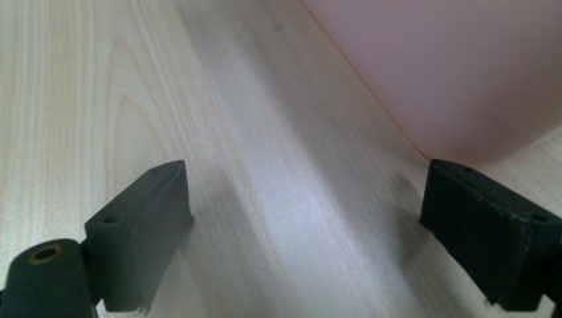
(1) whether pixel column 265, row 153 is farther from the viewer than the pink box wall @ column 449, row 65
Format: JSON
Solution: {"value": true}
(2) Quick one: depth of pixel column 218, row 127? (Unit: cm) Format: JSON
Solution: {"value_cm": 12.1}
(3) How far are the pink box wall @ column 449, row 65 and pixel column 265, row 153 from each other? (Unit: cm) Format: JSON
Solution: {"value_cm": 7.0}
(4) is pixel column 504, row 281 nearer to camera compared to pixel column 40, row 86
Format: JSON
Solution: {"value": true}
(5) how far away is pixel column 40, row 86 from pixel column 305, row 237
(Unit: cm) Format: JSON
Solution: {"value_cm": 13.8}
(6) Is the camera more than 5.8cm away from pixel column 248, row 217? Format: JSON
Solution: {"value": true}
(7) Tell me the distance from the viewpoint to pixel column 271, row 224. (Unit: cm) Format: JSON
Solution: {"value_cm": 10.3}
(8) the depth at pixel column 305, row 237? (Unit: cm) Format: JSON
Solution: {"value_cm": 10.1}
